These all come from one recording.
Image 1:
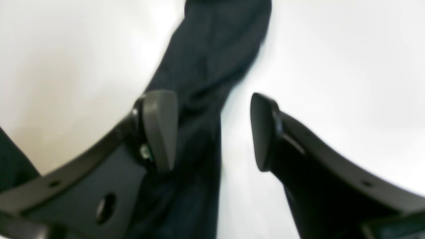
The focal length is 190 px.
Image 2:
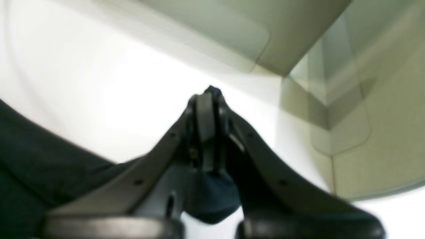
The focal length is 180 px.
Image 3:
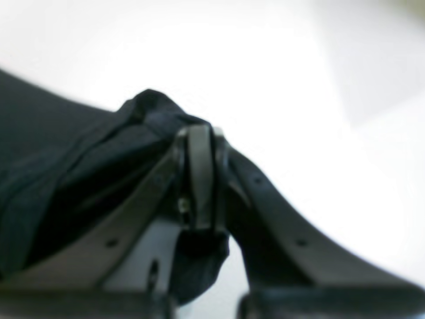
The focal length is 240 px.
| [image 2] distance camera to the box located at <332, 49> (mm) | 628 |
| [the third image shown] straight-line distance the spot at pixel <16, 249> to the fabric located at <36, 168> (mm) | 64 |
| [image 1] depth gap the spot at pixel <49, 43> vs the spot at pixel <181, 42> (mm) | 42 |
